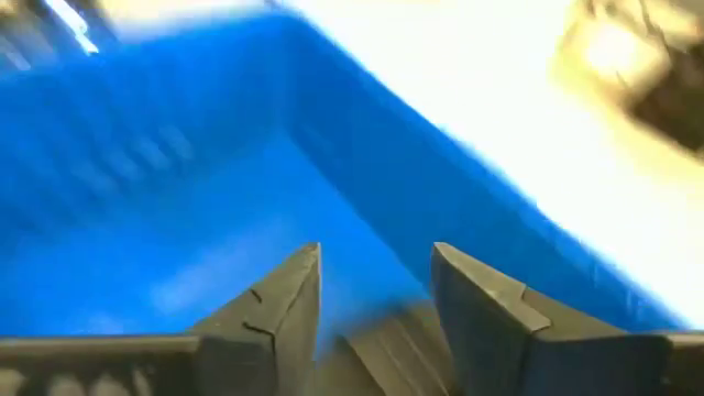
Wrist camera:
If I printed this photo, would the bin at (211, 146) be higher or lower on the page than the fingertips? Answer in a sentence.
In the photo, the bin at (211, 146) appears higher than the fingertips.
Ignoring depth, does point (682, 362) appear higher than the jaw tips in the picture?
No.
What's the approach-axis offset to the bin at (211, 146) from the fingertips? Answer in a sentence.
Along the gripper's pointing direction, the bin lies ahead of the fingertips by 14.6 in.
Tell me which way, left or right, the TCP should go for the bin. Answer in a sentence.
In this image, the bin sits on the gripper's left.
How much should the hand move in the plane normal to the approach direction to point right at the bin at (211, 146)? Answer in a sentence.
To line the gripper up with the bin at (211, 146) in its own frame, it should move 7.7 in left and 2.0 in down.
